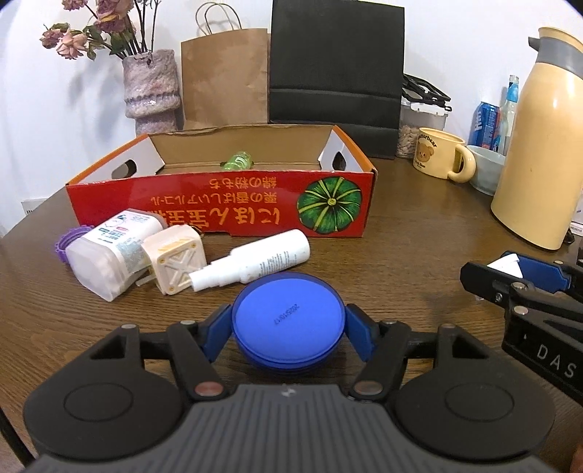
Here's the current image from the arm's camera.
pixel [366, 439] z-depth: 4cm
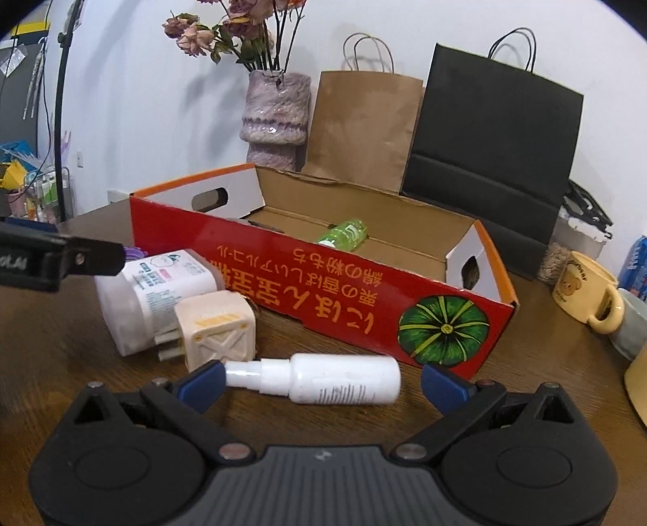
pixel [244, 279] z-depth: 22cm
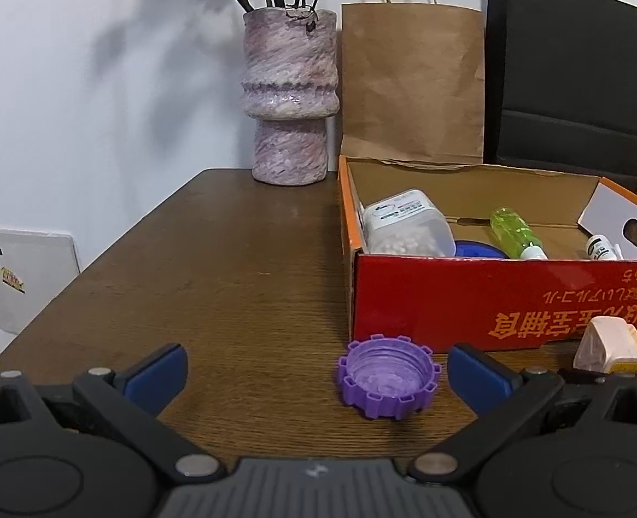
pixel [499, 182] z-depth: 42cm
